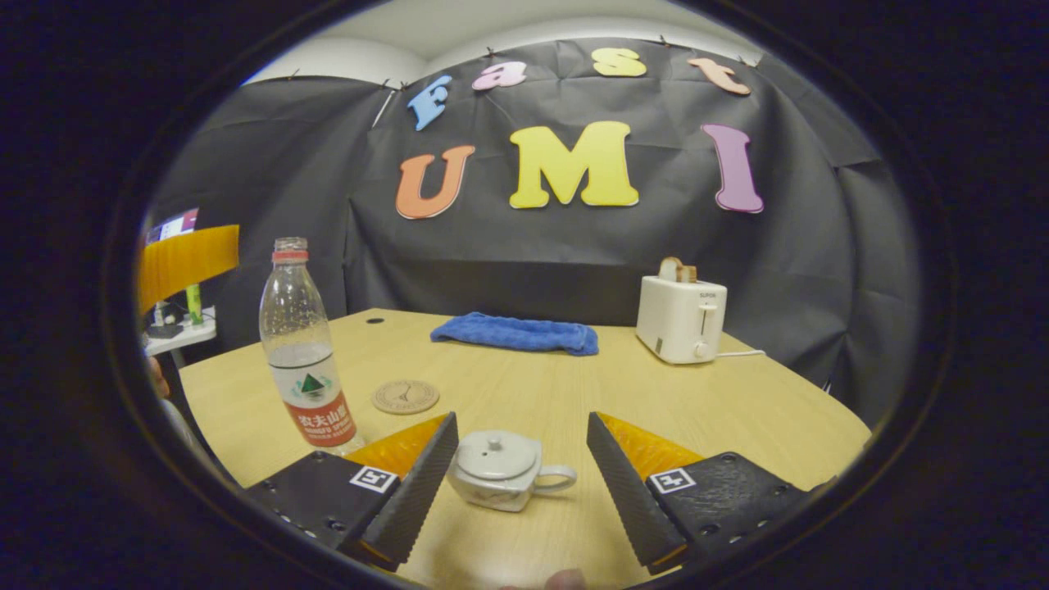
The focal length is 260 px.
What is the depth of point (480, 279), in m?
0.741
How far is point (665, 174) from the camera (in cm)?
52.7
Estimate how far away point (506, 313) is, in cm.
74.1
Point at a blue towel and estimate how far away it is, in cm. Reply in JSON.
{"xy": [508, 333], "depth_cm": 54.7}
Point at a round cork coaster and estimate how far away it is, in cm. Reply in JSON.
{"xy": [402, 396], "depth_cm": 29.5}
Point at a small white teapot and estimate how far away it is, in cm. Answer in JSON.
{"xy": [497, 468], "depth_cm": 12.3}
